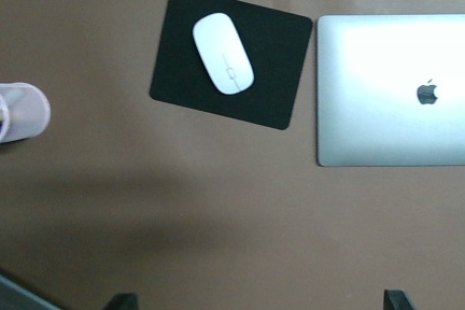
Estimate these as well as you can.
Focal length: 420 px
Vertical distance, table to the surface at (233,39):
1.7 cm
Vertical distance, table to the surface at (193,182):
0.0 cm
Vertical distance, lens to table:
60.2 cm
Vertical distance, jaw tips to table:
44.7 cm
